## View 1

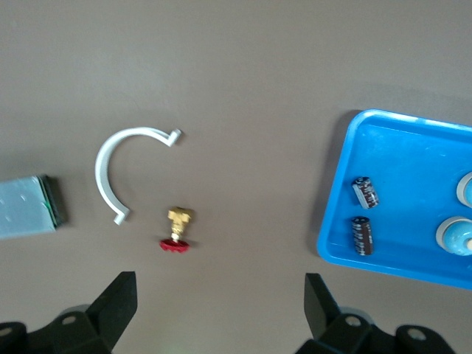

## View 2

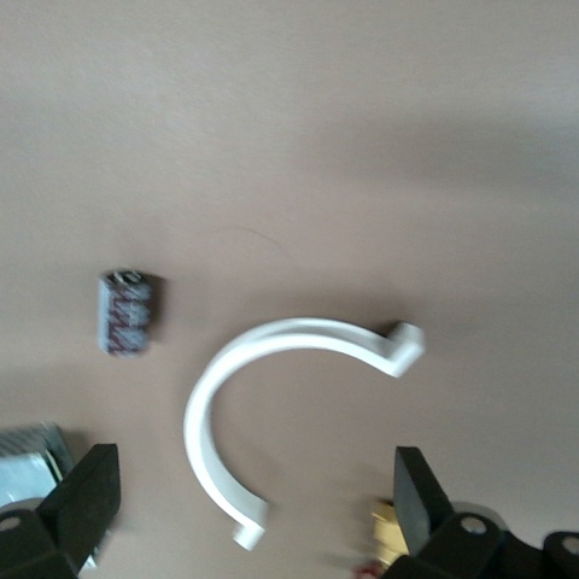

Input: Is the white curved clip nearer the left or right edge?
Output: right
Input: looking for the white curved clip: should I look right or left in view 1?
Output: left
